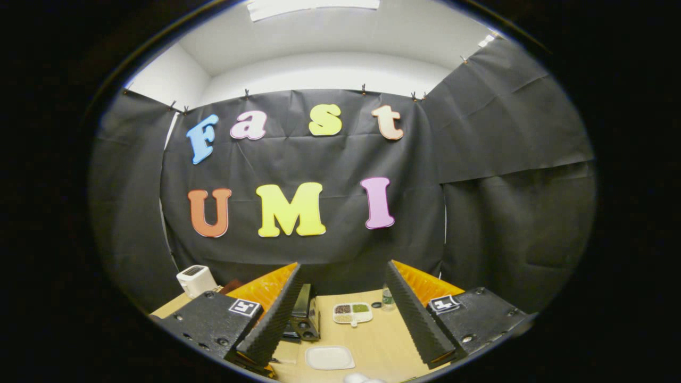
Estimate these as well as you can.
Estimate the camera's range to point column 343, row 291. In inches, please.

31.9 in.

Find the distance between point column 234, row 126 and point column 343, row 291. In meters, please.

1.253 m.

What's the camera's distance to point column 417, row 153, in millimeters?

947 mm.

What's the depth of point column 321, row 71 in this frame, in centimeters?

91.0 cm.

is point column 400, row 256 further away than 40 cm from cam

Yes.

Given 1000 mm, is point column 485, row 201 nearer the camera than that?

Yes.

